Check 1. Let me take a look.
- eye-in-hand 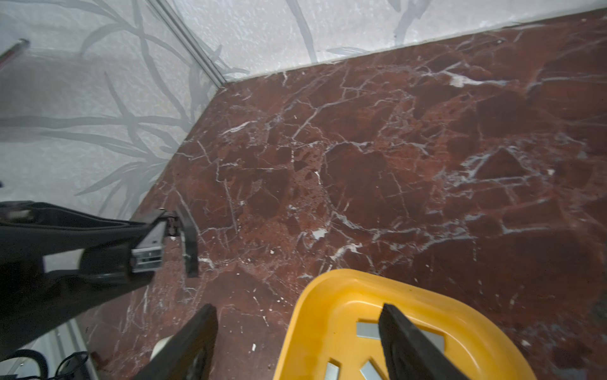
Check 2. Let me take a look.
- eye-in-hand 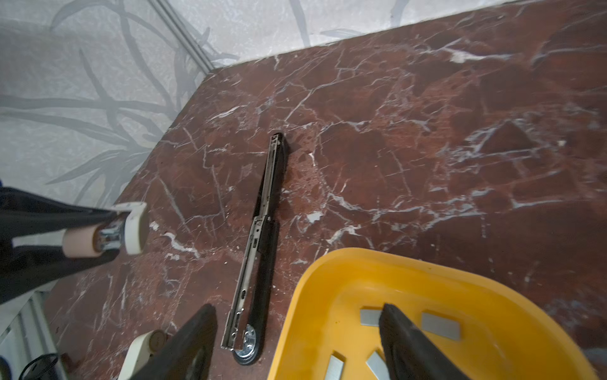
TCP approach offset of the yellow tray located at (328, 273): 7.5 centimetres.
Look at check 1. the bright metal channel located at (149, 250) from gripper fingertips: 10.6 centimetres.
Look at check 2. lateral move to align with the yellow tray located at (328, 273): Right by 3.0 centimetres.
